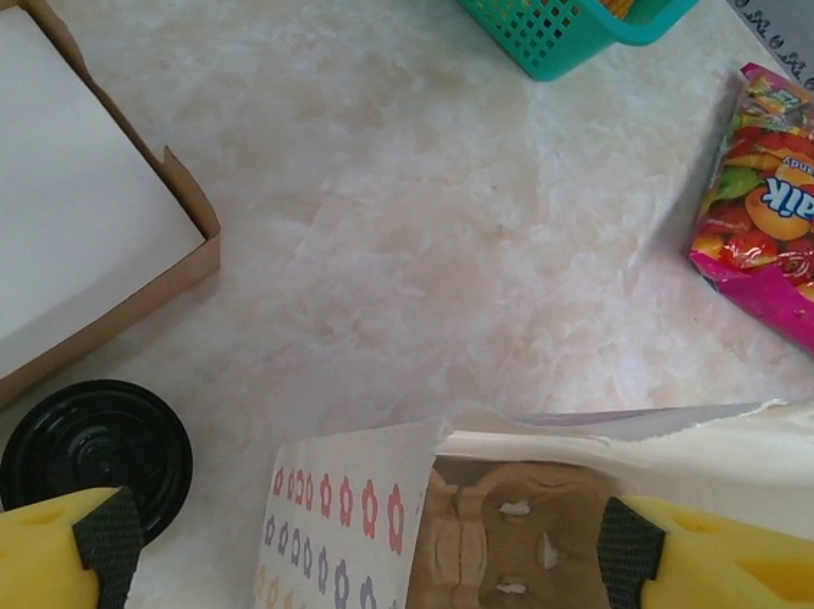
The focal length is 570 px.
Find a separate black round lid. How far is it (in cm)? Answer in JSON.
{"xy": [97, 452], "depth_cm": 30.0}
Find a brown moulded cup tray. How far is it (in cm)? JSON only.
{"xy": [497, 556], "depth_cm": 34.3}
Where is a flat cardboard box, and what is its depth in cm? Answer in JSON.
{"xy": [42, 210], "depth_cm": 31.8}
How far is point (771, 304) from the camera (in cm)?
43.6
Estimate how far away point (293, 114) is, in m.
0.403
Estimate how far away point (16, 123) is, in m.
0.325
